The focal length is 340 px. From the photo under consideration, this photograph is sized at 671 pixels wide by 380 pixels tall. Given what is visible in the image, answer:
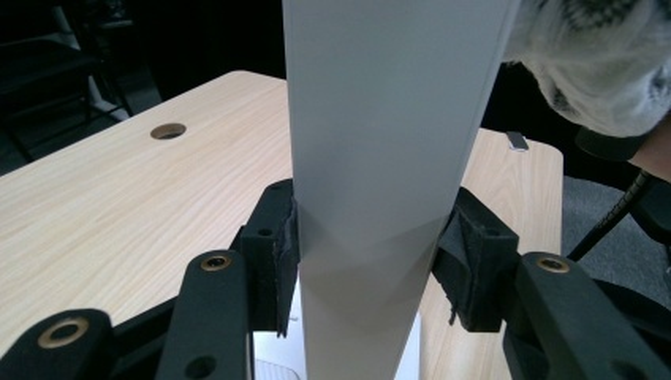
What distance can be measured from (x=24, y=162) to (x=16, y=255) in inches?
59.54

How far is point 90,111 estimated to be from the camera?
5.526ft

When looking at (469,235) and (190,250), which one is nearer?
(469,235)

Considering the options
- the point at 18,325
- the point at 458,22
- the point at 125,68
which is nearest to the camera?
the point at 458,22

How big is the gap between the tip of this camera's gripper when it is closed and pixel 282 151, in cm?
36.5

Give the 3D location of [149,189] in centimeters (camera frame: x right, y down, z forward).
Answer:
(-21.6, -0.2, 39.6)

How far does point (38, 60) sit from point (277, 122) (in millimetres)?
1290

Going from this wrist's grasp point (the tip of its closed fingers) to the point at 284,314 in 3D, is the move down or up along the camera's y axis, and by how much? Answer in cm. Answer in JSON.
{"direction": "down", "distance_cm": 2.2}

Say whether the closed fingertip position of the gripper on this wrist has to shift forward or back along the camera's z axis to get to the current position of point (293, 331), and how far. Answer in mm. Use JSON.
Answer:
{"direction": "forward", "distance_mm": 145}

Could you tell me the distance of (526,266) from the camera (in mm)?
67

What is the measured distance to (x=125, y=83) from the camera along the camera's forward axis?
2.12m

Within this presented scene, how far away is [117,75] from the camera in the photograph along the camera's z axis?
2.18 meters

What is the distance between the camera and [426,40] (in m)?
0.06

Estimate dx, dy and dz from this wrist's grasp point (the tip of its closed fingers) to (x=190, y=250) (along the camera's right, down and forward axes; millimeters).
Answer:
(-148, 50, 212)

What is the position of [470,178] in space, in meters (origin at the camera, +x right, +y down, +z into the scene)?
(0.169, -0.016, 0.429)

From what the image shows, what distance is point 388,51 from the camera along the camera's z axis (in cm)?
6.4

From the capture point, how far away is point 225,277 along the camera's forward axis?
65mm

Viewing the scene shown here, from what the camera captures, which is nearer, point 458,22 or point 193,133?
point 458,22

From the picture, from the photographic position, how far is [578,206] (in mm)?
1313

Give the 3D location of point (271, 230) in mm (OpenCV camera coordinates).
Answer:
(-14, 9, 77)

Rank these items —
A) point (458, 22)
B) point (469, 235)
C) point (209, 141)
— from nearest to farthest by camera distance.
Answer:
1. point (458, 22)
2. point (469, 235)
3. point (209, 141)

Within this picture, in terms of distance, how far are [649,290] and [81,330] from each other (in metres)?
1.52

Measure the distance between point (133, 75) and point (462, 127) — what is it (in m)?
2.62

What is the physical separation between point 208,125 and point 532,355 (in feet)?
1.70

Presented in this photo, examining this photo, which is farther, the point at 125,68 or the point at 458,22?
the point at 125,68

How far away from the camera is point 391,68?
6.5cm

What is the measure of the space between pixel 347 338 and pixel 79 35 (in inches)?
75.95
